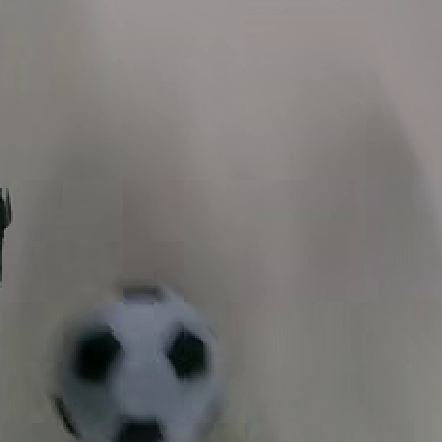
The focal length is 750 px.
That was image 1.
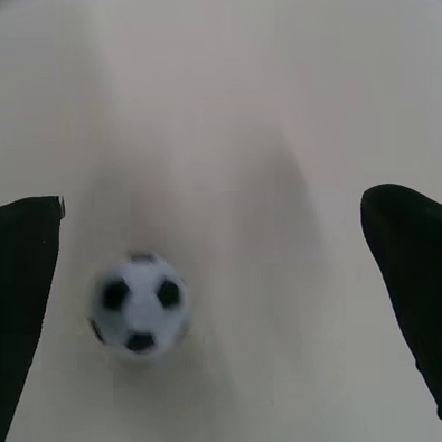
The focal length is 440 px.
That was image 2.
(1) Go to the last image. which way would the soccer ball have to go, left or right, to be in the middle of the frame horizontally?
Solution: Right
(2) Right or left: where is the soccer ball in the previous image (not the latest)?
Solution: Left
